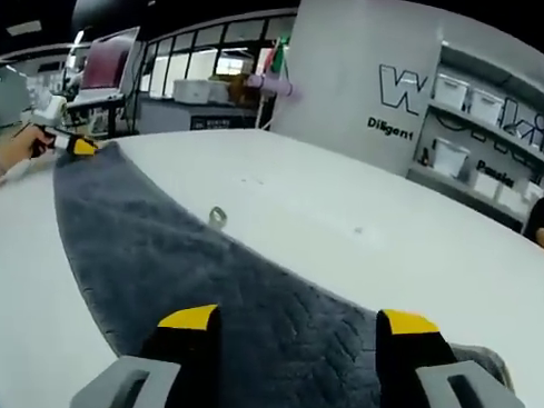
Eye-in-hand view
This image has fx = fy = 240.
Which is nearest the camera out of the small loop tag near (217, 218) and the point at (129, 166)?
Going with the small loop tag near (217, 218).
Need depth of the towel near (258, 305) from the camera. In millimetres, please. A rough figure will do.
That's 178 mm.
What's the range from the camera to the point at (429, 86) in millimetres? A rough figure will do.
Depth: 1334 mm.
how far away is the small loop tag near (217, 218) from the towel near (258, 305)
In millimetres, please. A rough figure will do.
That's roughly 149 mm.
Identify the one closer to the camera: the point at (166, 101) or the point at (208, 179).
Going with the point at (208, 179).
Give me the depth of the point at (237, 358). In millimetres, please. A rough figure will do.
Depth: 131 mm.
